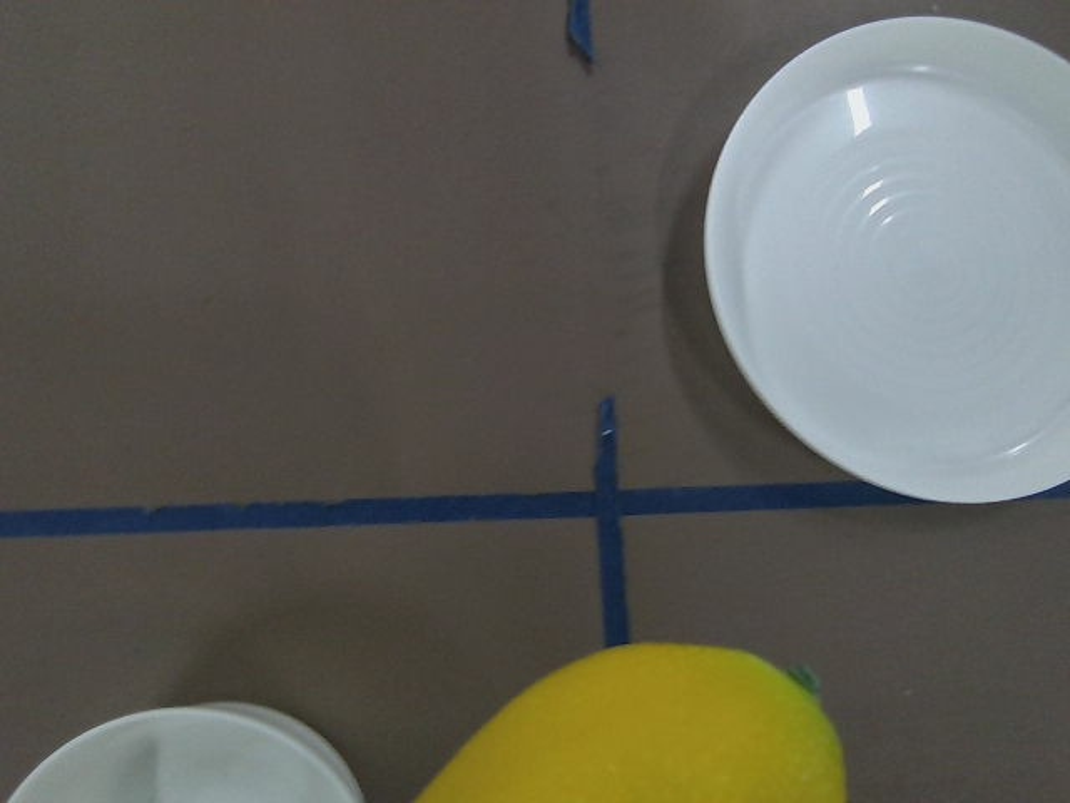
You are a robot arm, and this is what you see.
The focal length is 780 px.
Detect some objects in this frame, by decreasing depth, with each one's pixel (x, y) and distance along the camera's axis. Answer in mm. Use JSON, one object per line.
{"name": "white plate", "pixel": [888, 233], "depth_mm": 301}
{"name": "white plate", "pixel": [224, 751], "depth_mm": 270}

